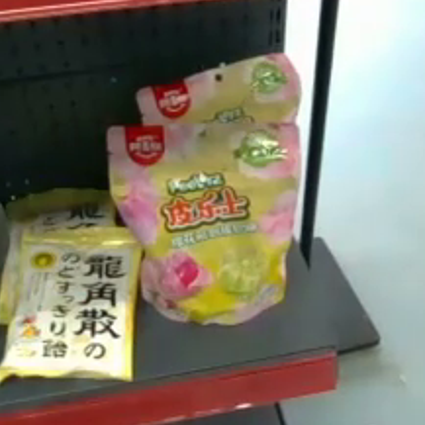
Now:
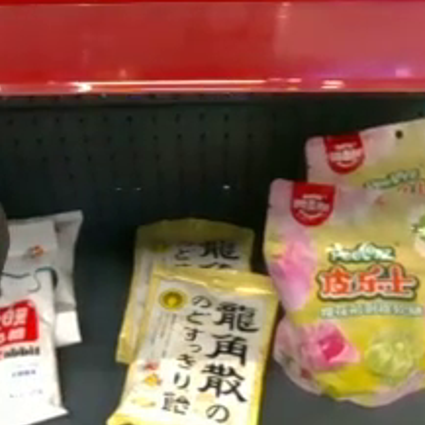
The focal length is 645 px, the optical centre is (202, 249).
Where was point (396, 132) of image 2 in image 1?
[216, 76]
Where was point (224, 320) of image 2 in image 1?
[93, 270]
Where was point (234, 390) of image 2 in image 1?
[107, 329]
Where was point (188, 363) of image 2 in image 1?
[63, 312]
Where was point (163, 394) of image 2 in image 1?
[42, 343]
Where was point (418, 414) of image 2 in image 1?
[274, 324]
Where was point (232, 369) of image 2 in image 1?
[104, 311]
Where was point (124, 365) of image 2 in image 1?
[4, 325]
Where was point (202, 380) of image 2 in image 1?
[77, 325]
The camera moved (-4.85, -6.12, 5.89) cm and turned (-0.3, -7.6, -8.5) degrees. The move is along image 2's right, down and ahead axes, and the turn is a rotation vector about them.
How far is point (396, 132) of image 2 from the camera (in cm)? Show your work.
Same point in image 1: (216, 76)
Lens distortion: small
Corrected for the turn = (216, 76) rotated by (0.3, 7.6, 8.5) degrees = (328, 80)
Disparity in x = 328 − 396 = -68 px
Pixels from centre = 328 − 202 = 126 px
Depth = (focal length × move right − pixels from centre × move ahead) / disparity = (645 × (-4.85) − 126 × 5.89) / (-68) = (-3128.25 − 742.14) / (-68) = -3870.39 / (-68) = 56.9 cm
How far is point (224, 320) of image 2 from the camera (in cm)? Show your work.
Same point in image 1: (93, 270)
Lens distortion: small
Corrected for the turn = (93, 270) rotated by (0.3, 7.6, 8.5) degrees = (178, 257)
Disparity in y = 257 − 320 = -63 px
Pixels from centre = 257 − 249 = 8 px
Depth = (focal length × move down − pixels from centre × move ahead) / disparity = (645 × (-6.12) − 8 × 5.89) / (-63) = (-3947.4 − 47.12) / (-63) = -3994.52 / (-63) = 63.4 cm
